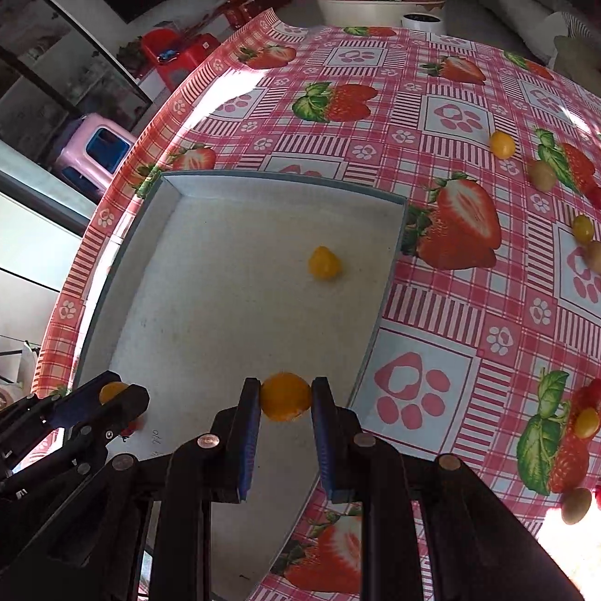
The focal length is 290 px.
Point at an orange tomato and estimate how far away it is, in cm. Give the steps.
Location: (285, 396)
Endpoints: (285, 372), (285, 421)
Size in the image = 421 − 372 = 49 px
Actual size ≈ 2.0 cm
Depth = focal length × actual size ÷ size in the image = 290 × 2.0 ÷ 49 = 11.8 cm
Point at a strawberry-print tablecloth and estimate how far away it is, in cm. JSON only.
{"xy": [444, 120], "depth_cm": 18.1}
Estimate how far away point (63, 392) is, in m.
0.216
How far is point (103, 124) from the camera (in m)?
0.908
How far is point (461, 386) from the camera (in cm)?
14.0
